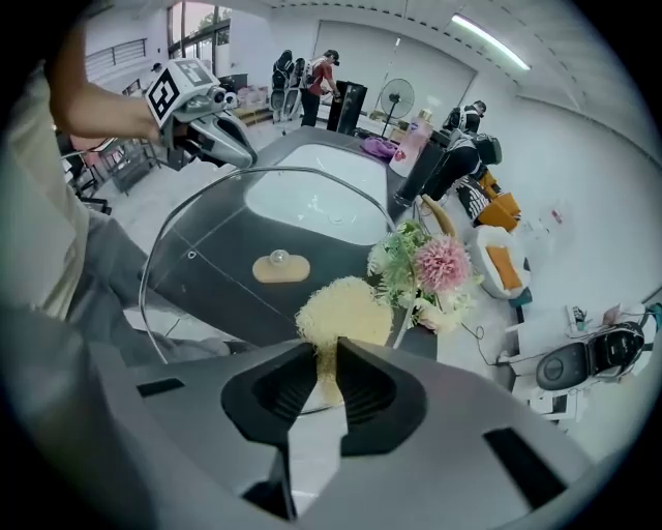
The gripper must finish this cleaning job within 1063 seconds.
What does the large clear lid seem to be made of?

Clear glass

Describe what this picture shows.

A gripper holds a cream-coloured scrubber near a large clear lid on a dark table, with flowers beside it and people in the room behind.

the depth at the point at (299, 121)? [inches] No need to be exact. Say it as you would aloud.

one hundred thirteen inches

Report the point-to-point distance between the knob at (278, 268) and the point at (210, 195). [inches] No need to be exact. Say it as you would aloud.

nine inches

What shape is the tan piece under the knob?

A rounded oval

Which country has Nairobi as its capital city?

Nairobi is the capital of Kenya.

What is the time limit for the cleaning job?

The time limit is 1063 seconds.

